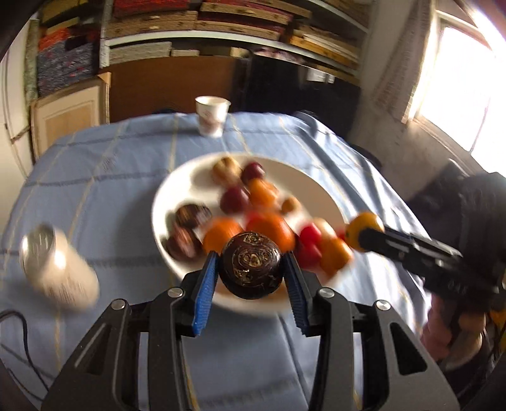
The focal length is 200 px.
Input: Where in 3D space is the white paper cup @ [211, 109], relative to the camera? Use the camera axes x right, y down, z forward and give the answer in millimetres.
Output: (-82, -211, 369)
